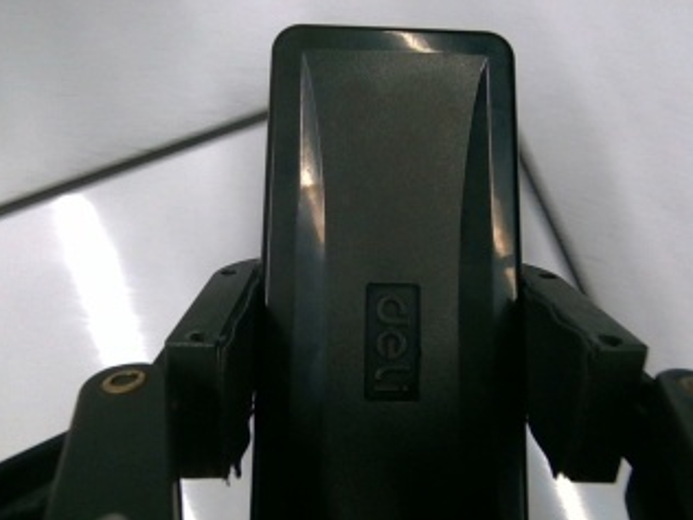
Prompt: In terms of distance from the camera, does the point at column 608, row 137 exceed the point at column 404, row 95? Yes or no?
Response: yes

Prompt: Tell me how far into the scene the black rectangular case at column 391, row 268 sits, measured from the camera. Use centimeters. Just the number.
Response: 7.8

Prompt: Roughly how far is the black rectangular case at column 391, row 268 from the point at column 351, row 374 in the actual scene (centimeters)? Just the number.
Response: 1.8

Prompt: Let me know the depth of the point at column 283, row 455. Use centimeters. Just the number.
Response: 7.4

Prompt: How far does the camera sit from the point at column 93, row 47 (centimeters)? Just the number.
Response: 12.4

Prompt: How far back from the lens is the point at column 69, row 115 (centimeters)? Just the number.
Response: 12.1

Prompt: What distance separates the point at column 69, row 115 from the point at column 93, row 47 (centimeters)? Just the number.
Response: 2.0

Prompt: If I'm looking through this camera, how far away is the point at column 536, row 163 (centimeters)? Just the number.
Response: 12.9

